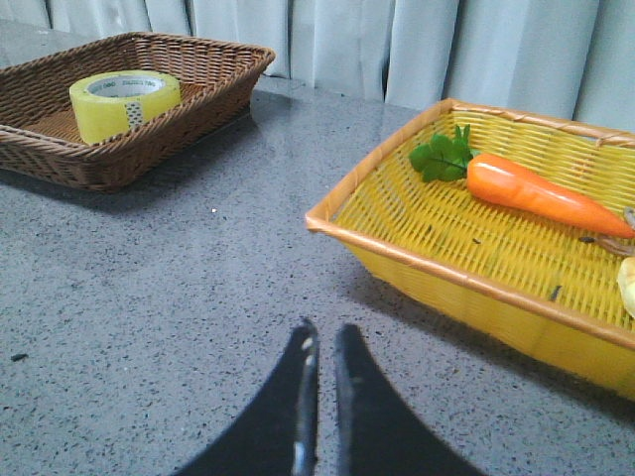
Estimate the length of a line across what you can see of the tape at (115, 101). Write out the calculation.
Actual size ≈ 10.8 cm
Edges: (74, 115), (177, 81)
Apparent size = sqrt((177 - 74)^2 + (115 - 81)^2) = 108 px
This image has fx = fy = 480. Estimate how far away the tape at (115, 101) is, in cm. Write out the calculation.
Distance from the camera = focal length * actual size / apparent size = 480 * 10.8 / 108 = 48.0 cm
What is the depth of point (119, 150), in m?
0.403
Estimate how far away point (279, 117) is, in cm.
63.1
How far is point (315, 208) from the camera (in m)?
0.330
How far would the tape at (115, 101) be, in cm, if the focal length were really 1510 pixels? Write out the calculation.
Distance from the camera = focal length * actual size / apparent size = 1510 * 10.8 / 108 = 151.0 cm
